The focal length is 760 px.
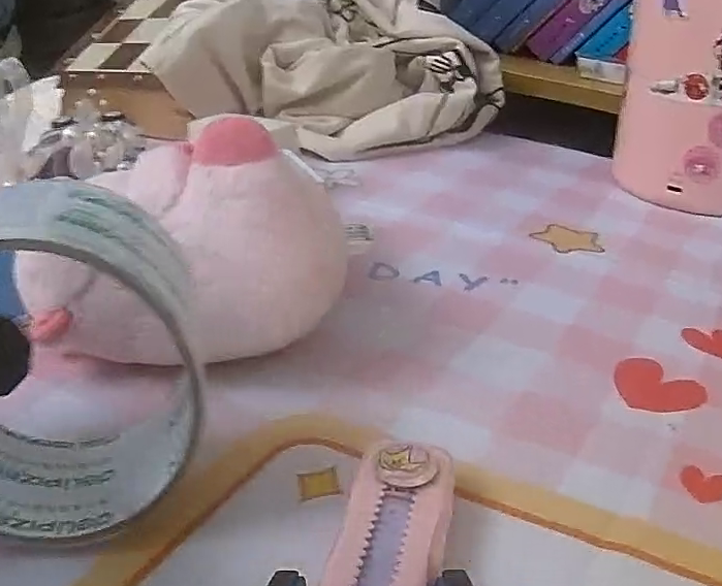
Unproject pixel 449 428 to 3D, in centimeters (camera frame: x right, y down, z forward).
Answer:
(2.7, 4.0, 22.8)

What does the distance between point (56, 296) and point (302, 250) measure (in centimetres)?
7.8

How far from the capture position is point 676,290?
0.320 meters

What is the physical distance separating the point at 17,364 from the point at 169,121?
0.373m

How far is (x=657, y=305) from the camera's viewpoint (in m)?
0.306

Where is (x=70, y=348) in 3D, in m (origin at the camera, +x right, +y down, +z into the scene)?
(-0.094, 0.016, 0.239)

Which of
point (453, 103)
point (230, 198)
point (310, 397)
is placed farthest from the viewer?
point (453, 103)

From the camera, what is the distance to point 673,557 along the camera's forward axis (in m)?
0.180

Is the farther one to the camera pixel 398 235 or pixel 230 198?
pixel 398 235

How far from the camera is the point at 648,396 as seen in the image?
0.805ft

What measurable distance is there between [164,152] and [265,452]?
9.5cm

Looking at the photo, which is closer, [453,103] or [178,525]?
[178,525]

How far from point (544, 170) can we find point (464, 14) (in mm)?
214

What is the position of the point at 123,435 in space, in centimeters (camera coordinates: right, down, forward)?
(-6.5, 3.8, 20.2)

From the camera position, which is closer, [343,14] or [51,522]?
[51,522]

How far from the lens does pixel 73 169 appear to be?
0.369 metres

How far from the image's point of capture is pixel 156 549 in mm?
182

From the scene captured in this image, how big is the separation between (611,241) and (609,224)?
0.98 inches

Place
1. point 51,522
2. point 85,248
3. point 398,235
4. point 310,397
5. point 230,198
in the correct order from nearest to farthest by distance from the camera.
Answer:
point 85,248
point 51,522
point 230,198
point 310,397
point 398,235

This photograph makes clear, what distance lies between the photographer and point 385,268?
0.327 metres

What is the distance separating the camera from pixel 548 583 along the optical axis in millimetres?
173

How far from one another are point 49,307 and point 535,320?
17.6 cm

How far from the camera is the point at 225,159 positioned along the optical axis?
8.61 inches
